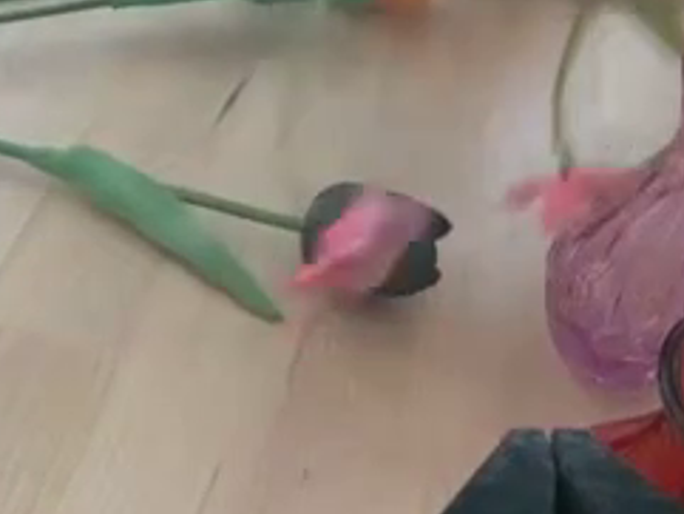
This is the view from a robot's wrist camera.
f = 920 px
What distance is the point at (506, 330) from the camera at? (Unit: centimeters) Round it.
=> approximately 30 cm
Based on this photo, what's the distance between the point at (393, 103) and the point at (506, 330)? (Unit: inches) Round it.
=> approximately 5 in
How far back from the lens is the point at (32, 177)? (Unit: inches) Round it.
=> approximately 13 in
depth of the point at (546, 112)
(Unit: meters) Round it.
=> approximately 0.38 m
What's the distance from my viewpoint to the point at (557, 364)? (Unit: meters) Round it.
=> approximately 0.29 m
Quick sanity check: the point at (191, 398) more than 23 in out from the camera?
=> no
